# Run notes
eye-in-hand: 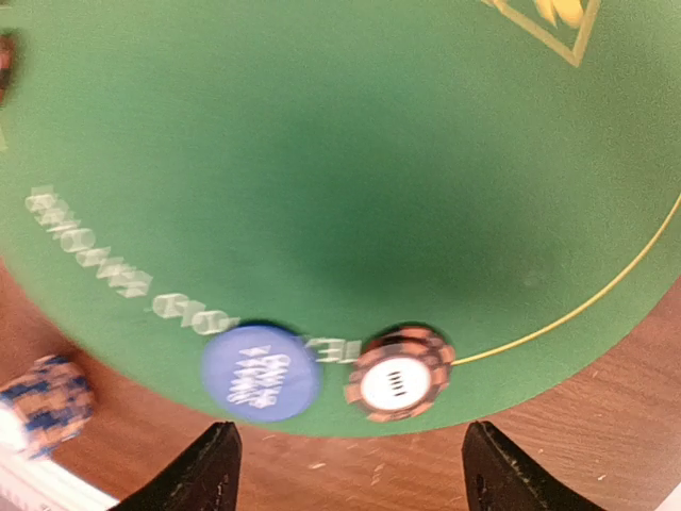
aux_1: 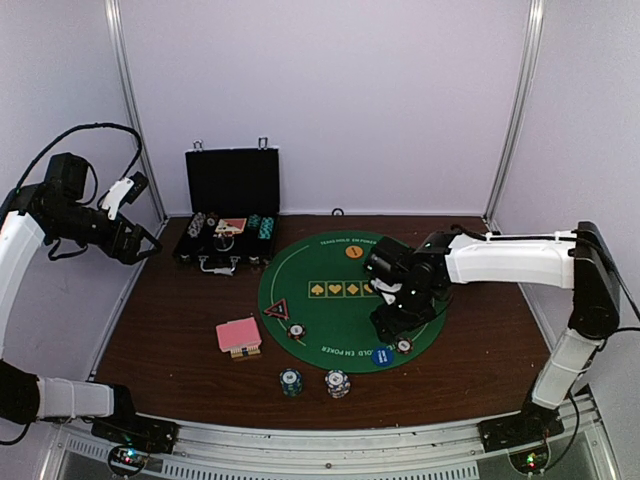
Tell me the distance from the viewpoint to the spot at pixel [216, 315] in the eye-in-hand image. about 0.135 meters
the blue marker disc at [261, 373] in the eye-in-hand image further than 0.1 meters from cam yes
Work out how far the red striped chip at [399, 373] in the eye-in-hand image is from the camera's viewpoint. about 0.136 meters
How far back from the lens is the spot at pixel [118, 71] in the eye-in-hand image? about 0.109 meters
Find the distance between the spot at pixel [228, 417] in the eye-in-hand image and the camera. about 0.149 meters
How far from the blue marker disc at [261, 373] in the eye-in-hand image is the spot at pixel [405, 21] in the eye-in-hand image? about 0.144 meters
